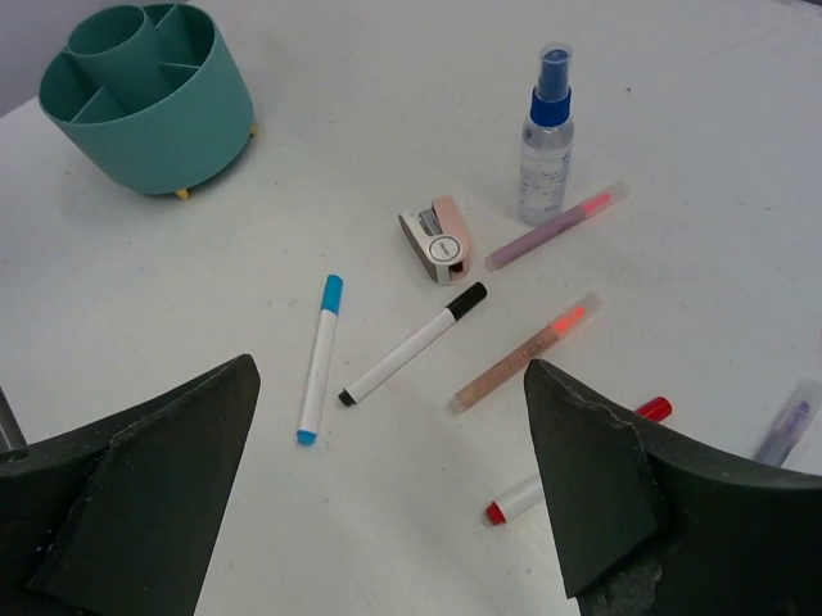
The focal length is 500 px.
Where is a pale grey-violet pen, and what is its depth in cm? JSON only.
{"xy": [786, 426], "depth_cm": 27.5}
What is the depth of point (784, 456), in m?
0.267
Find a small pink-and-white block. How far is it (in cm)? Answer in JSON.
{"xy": [437, 239], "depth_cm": 34.8}
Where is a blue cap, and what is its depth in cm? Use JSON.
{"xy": [550, 108], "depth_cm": 28.6}
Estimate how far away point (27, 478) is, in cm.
6.1
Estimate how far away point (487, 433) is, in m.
0.305
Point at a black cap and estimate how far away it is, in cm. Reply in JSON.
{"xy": [468, 300], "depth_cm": 34.3}
